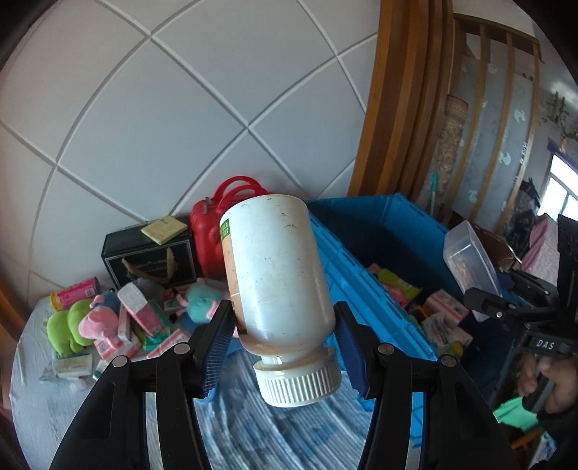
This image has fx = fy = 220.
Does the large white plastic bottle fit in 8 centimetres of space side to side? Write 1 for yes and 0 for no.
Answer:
1
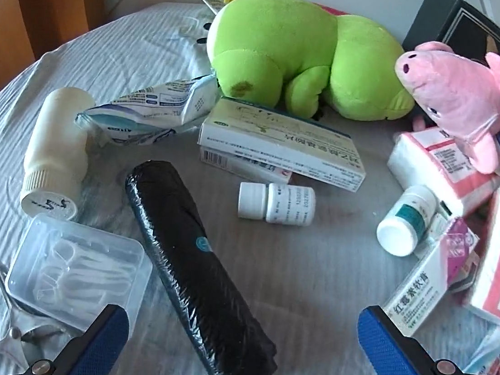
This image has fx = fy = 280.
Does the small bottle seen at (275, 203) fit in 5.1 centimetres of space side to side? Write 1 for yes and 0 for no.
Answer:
1
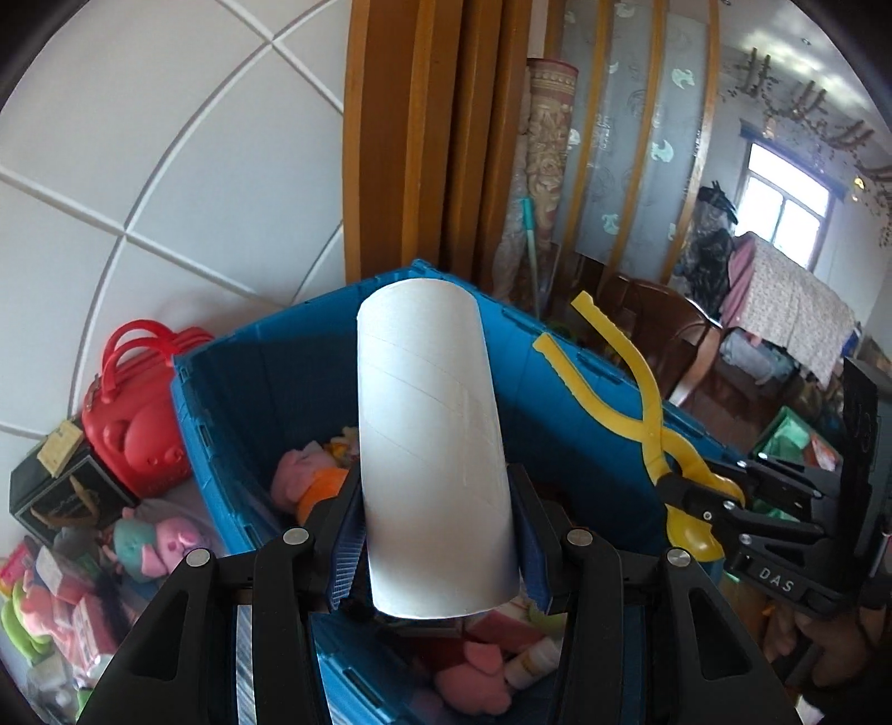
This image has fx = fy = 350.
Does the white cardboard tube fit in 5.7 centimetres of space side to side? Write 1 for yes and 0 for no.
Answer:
1
